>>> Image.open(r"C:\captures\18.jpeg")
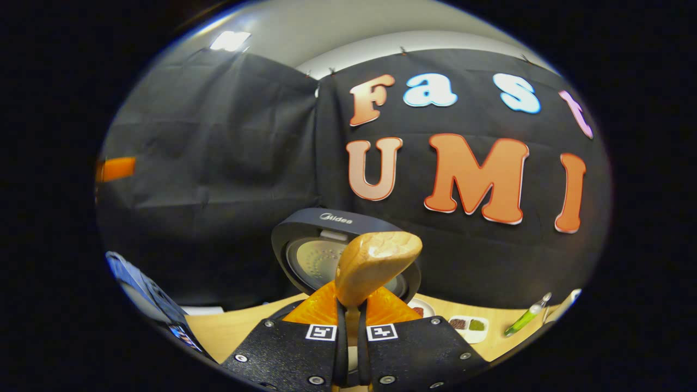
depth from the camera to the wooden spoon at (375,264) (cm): 8
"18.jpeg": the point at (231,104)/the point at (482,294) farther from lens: point at (231,104)
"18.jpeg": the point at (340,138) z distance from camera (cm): 84
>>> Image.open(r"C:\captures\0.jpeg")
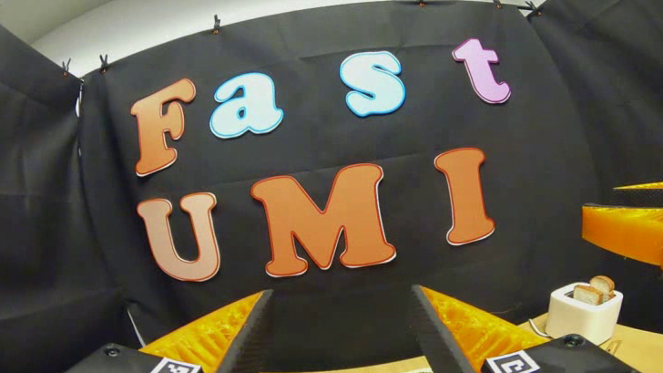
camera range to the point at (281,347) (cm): 78
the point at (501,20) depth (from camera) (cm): 78
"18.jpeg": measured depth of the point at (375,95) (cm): 69
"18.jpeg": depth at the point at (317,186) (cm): 96
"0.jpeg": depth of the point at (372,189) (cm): 77
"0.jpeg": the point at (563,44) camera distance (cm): 70
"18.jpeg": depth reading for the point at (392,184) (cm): 67
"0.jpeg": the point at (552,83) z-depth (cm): 70
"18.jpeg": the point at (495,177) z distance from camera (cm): 42
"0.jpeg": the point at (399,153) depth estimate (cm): 77
